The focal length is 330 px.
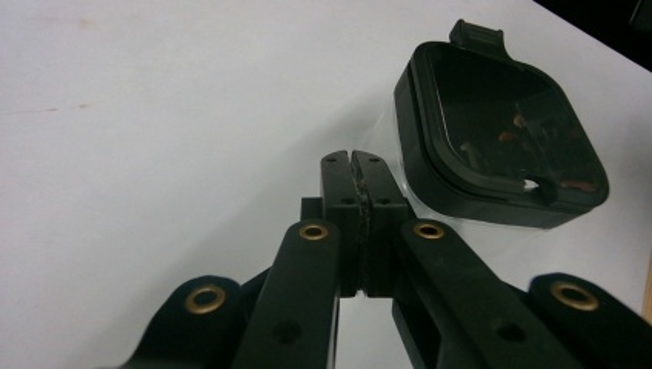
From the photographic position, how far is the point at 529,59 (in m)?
0.34

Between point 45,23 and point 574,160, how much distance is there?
29.4cm

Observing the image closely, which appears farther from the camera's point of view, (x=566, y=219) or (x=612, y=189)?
(x=612, y=189)

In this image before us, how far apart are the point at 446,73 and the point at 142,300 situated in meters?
0.17

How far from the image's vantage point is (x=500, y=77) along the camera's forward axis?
14.9 centimetres

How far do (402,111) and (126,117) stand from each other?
0.15m

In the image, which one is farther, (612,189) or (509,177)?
(612,189)

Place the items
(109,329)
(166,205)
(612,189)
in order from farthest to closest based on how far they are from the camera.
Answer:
(612,189), (166,205), (109,329)

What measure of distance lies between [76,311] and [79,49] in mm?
156

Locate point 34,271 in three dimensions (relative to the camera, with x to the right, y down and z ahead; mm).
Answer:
(-122, 36, 139)

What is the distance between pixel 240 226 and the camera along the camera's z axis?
0.17m

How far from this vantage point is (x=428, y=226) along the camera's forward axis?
76 millimetres

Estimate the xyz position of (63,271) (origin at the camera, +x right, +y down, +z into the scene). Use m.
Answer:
(-0.112, 0.037, 0.141)

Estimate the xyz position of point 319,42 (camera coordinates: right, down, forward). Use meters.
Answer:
(-0.006, -0.113, 0.264)

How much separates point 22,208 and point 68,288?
4.5cm

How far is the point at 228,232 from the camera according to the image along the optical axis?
16.8 cm

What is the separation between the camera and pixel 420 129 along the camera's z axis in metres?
0.11

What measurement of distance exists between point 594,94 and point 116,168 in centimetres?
42.6

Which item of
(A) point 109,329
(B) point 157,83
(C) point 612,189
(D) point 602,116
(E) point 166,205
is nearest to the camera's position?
(A) point 109,329

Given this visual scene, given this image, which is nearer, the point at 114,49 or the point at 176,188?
the point at 176,188

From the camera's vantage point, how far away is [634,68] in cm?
39.9

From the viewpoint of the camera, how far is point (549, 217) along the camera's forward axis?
0.400 feet

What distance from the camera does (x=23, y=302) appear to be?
133 millimetres
